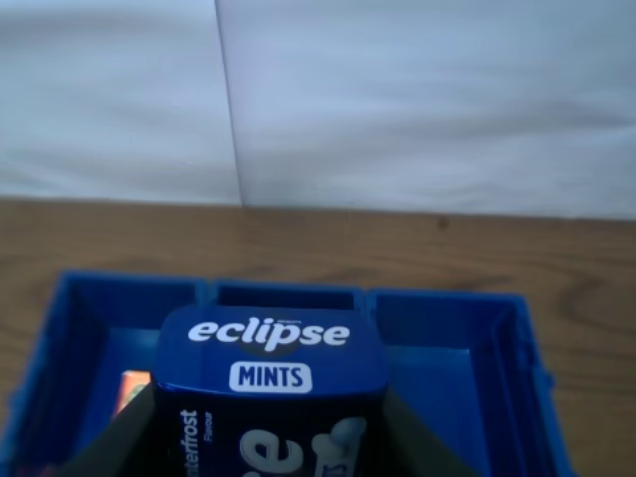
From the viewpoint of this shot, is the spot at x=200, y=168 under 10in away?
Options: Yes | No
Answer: No
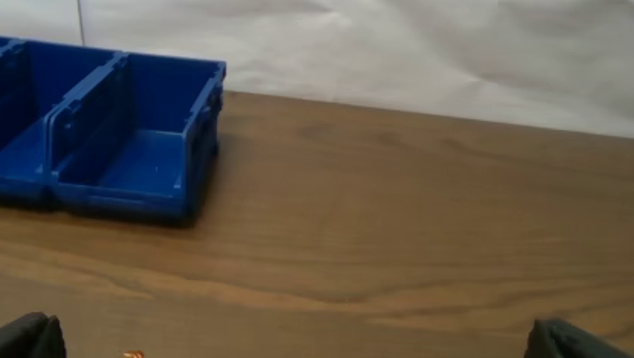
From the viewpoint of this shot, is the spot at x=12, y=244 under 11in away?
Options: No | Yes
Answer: No
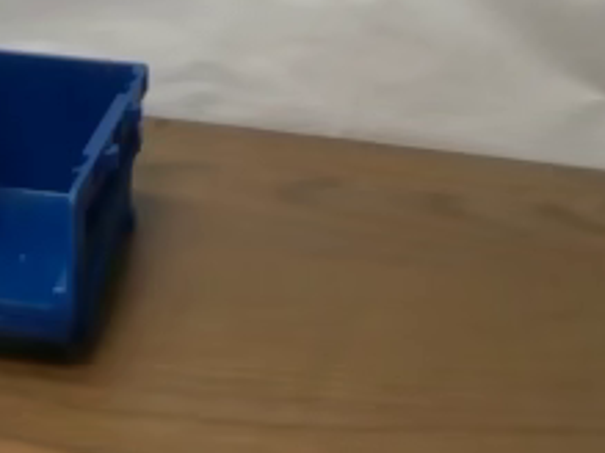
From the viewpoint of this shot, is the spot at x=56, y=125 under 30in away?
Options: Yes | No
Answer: Yes
